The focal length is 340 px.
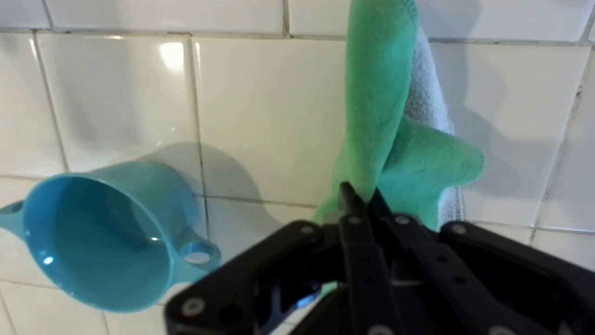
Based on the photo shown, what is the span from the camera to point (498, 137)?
20.2 centimetres

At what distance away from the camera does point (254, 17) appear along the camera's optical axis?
0.659 ft

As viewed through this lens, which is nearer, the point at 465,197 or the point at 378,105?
the point at 378,105

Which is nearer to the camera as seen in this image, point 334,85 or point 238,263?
point 238,263

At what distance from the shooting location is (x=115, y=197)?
0.257 meters

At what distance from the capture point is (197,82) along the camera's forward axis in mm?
221

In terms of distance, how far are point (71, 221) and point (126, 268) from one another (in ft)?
0.159

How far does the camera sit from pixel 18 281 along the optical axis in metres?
0.322

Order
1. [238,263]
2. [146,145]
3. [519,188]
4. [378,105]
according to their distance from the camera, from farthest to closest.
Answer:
1. [146,145]
2. [519,188]
3. [378,105]
4. [238,263]

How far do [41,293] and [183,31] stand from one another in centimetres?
28.9

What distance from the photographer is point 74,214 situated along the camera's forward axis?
0.232m

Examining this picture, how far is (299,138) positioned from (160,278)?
5.11 inches

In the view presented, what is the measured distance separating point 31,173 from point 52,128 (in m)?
0.048

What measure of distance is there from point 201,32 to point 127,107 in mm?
76

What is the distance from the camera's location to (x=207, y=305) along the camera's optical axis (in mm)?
86

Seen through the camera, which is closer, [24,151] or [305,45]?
[305,45]

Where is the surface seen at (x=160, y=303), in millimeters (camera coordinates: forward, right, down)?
(299, -121, 118)

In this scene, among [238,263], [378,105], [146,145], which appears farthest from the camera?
[146,145]

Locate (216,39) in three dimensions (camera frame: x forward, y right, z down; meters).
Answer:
(0.209, -0.050, -0.079)

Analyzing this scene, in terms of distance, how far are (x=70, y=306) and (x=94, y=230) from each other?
135 millimetres

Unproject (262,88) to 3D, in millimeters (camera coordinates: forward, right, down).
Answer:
(215, -23, -50)

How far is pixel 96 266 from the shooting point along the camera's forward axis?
23.6 centimetres

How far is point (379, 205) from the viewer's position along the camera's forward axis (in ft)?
0.467
